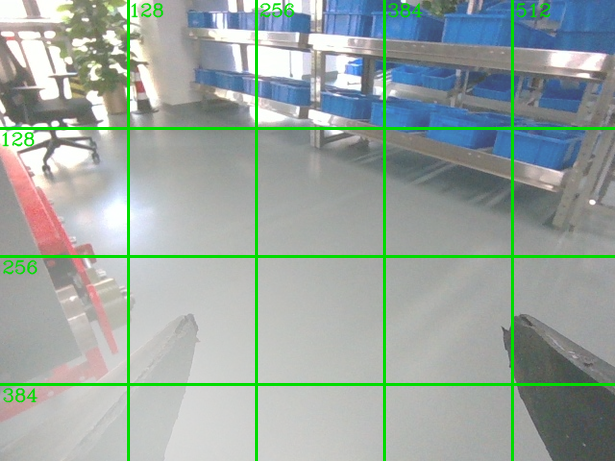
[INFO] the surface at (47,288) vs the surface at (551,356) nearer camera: surface at (551,356)
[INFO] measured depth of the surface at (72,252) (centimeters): 52.7
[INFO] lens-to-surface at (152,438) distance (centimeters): 7.9
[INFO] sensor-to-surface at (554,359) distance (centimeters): 8.1
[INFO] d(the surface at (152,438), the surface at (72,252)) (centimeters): 53.9
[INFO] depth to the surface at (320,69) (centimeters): 306.0
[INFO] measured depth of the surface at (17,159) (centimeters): 83.0
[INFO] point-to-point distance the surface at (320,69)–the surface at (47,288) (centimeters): 297.7
